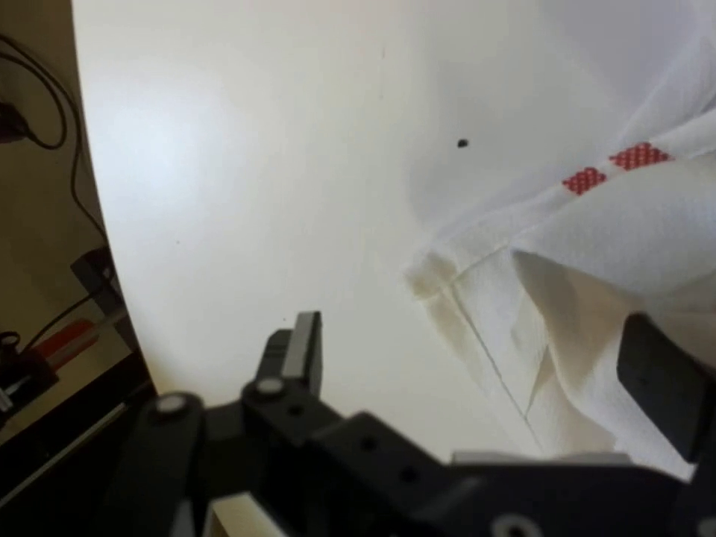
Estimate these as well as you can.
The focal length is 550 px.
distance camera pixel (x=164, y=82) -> ~220 millimeters
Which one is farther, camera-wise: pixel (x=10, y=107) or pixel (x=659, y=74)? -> pixel (x=10, y=107)
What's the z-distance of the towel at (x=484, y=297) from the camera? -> ~187 millimeters
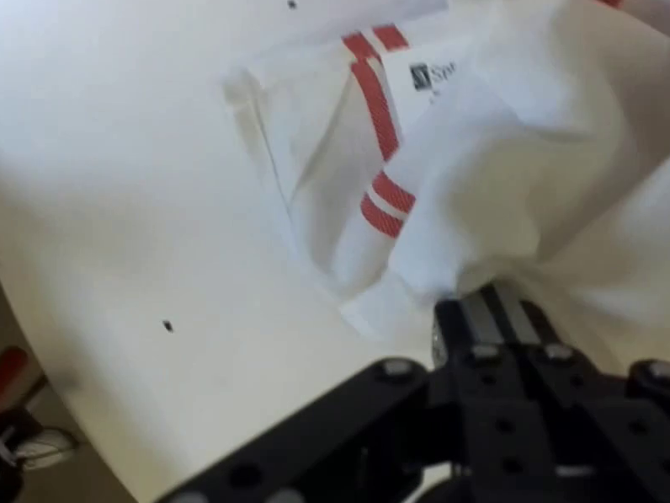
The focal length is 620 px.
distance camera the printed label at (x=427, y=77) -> ~259 millimeters
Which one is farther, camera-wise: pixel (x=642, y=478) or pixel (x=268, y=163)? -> pixel (x=268, y=163)
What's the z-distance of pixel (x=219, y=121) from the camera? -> ~308 millimeters
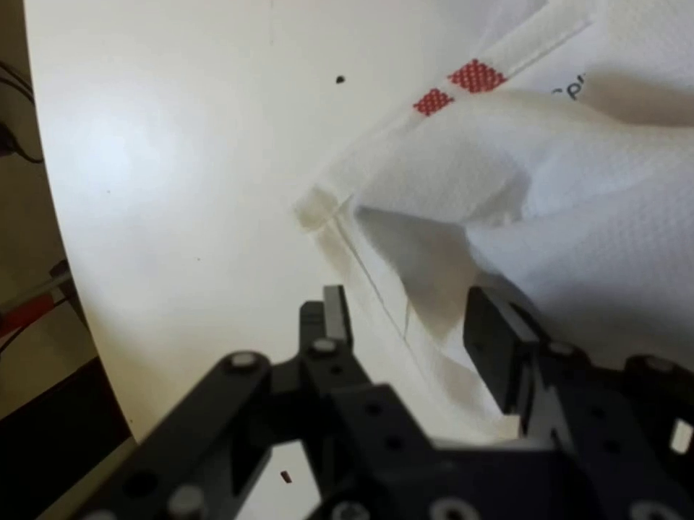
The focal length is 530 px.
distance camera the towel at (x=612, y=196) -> ~141 millimeters
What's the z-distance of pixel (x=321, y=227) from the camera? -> ~213 millimeters
